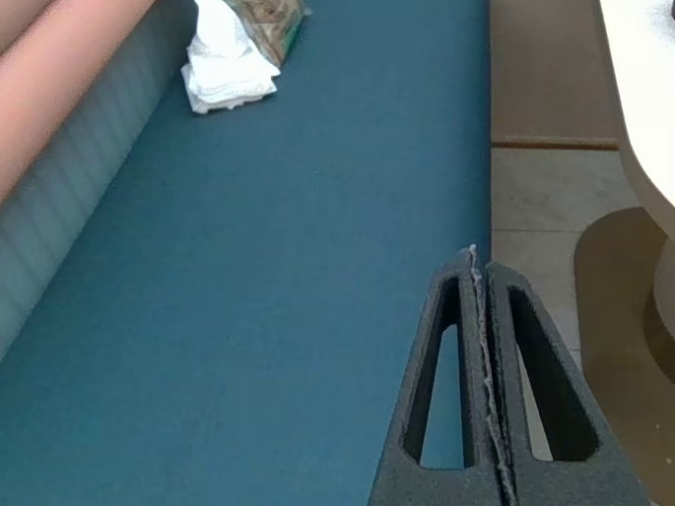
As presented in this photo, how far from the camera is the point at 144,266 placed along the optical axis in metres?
0.767

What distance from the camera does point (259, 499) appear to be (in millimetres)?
541

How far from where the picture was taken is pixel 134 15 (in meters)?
0.872

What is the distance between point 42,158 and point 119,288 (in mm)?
174

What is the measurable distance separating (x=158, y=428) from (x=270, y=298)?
17.8 centimetres

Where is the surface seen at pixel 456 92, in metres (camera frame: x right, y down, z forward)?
(0.180, -0.240, 0.967)

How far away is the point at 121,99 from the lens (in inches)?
36.89

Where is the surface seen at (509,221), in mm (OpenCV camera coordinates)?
(390, -69, 1429)

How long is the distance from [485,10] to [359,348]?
827 mm

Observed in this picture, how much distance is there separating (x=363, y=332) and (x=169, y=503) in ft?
0.786

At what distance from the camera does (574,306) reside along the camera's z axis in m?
1.234

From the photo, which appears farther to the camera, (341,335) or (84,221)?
(84,221)

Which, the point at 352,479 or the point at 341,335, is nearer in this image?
the point at 352,479

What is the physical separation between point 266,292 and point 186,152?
0.306 metres

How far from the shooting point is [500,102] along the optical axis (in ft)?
5.104

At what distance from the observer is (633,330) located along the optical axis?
1.180 meters

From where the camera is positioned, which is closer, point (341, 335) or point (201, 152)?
point (341, 335)

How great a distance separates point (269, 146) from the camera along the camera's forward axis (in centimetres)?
91.6

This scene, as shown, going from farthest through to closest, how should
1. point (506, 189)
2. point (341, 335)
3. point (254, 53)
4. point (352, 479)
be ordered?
1. point (506, 189)
2. point (254, 53)
3. point (341, 335)
4. point (352, 479)

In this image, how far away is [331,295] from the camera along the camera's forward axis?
0.700 metres

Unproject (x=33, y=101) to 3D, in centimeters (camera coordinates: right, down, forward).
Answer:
(-29.9, -14.8, 69.1)

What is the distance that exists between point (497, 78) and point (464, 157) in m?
0.745

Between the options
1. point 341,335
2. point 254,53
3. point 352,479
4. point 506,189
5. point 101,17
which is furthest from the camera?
point 506,189
